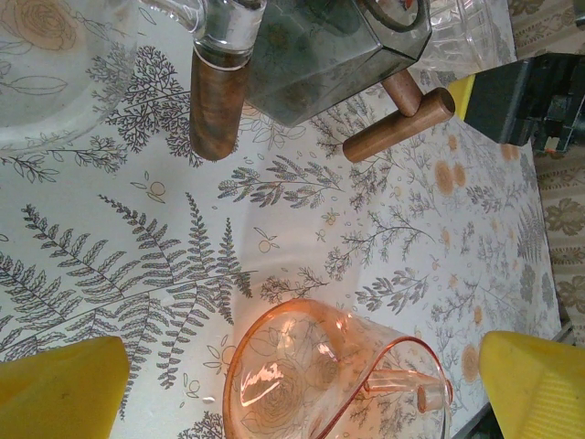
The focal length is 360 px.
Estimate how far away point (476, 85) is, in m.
0.27
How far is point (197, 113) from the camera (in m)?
0.14
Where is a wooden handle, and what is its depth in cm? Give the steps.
Position in the image: (395, 128)
Edge pixels: (343, 153), (452, 98)
Span in the image = √((452 - 343)² + (153 - 98)²) = 122 px
Real span ≈ 8.0 cm
Depth = focal length × real span / span in the image = 360 × 8.0 / 122 = 23.6 cm
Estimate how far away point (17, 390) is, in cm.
6.8
